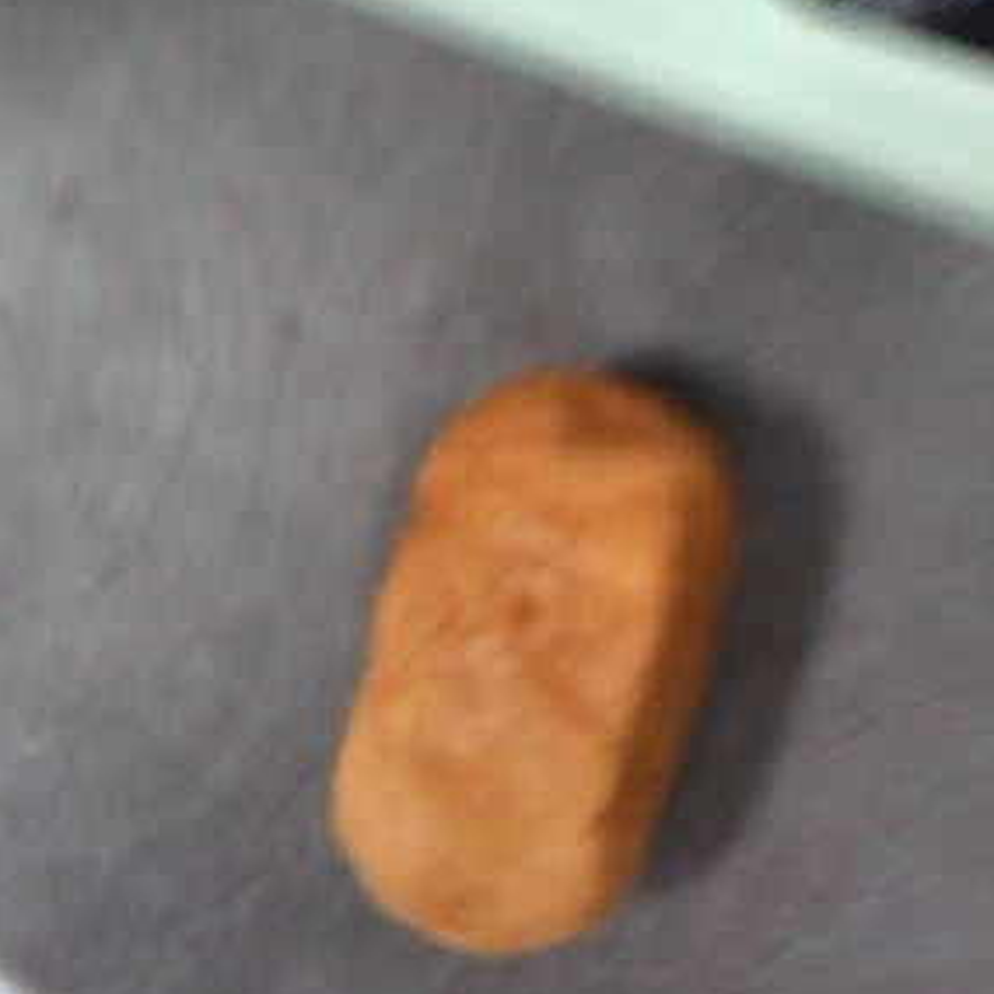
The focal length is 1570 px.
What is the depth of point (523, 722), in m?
0.23
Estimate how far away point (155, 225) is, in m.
0.34
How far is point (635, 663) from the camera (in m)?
0.23
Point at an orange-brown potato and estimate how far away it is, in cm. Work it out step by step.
Position in the image: (554, 582)
Edge pixels: (444, 940), (625, 381)
Size in pixels = √((625 - 444)² + (940 - 381)²) = 588 px
Actual size ≈ 9.1 cm
Depth = focal length · actual size / size in pixels = 1570 · 9.1 / 588 = 24.3 cm
